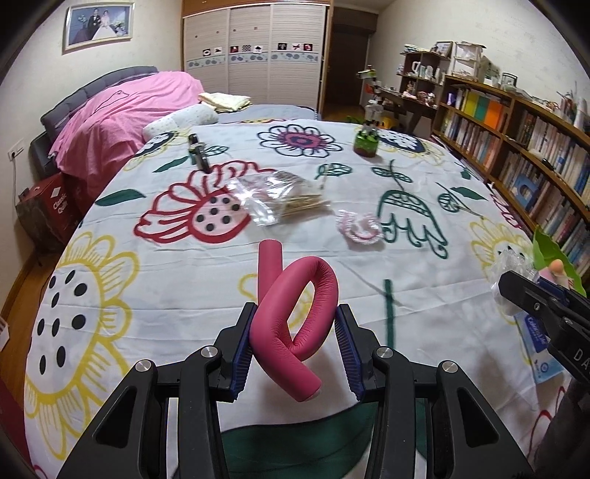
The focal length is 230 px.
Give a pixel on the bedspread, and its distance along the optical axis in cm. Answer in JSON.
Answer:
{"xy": [147, 287], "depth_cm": 16.6}

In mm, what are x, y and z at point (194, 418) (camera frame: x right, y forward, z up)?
(-28, 46, -47)

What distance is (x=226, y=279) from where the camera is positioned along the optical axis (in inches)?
7.10

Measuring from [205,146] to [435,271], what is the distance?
0.395 meters

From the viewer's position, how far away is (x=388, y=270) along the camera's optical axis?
198 mm

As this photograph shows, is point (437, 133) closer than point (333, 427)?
No

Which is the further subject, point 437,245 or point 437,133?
point 437,133

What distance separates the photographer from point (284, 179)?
233 millimetres

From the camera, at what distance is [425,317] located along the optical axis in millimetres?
166

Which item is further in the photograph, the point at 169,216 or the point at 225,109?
the point at 225,109

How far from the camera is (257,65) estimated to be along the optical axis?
2555 mm

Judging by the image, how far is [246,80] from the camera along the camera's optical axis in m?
2.731

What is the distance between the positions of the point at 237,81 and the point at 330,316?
384.0 cm

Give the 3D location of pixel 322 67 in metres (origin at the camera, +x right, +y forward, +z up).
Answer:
(0.408, 2.590, 2.753)

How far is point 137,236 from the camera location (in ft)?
0.667

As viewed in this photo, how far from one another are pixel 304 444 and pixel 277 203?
200mm

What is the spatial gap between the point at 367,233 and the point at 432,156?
1.222 ft

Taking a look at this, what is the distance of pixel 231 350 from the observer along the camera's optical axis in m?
0.078
